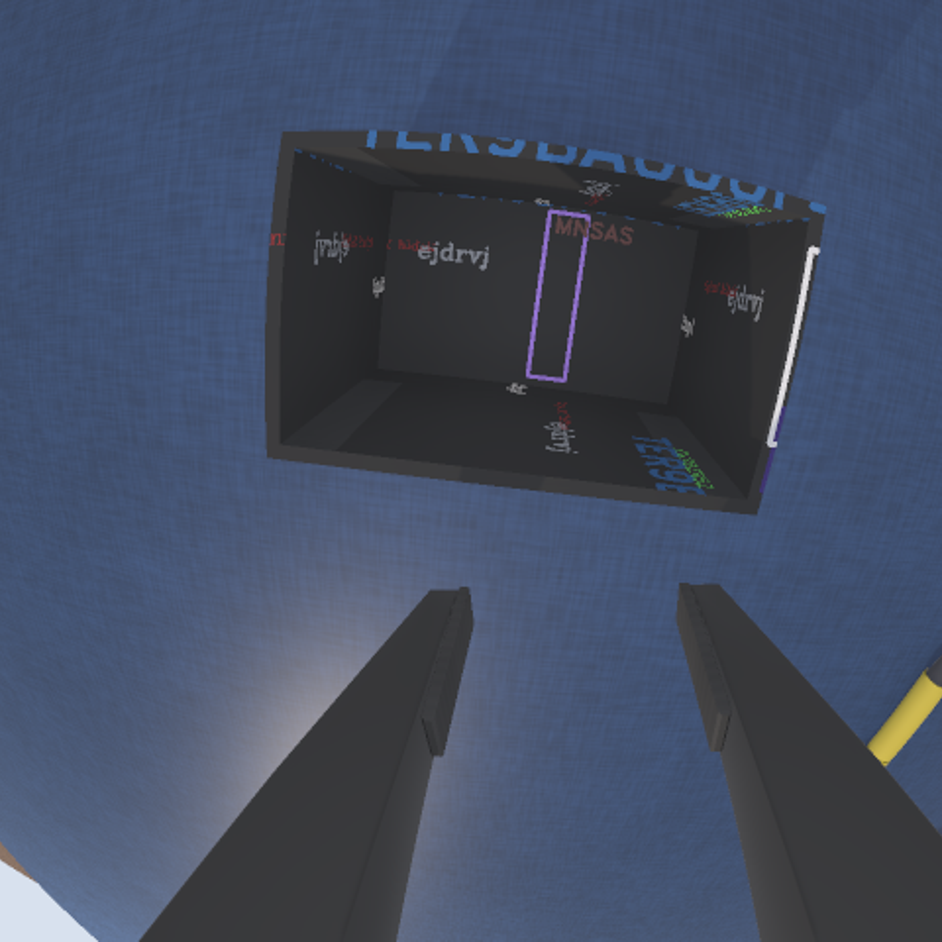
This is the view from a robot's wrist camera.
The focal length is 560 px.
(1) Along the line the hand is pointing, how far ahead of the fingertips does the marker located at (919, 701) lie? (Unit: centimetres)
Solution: 7.1 centimetres
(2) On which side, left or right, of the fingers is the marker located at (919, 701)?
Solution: Right
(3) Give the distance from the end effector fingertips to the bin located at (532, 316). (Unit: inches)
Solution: 3.4 inches
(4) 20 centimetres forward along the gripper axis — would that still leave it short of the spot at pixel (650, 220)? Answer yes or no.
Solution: No
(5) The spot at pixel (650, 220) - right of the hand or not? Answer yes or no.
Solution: Yes
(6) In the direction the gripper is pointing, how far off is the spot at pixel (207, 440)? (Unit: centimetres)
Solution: 6.8 centimetres
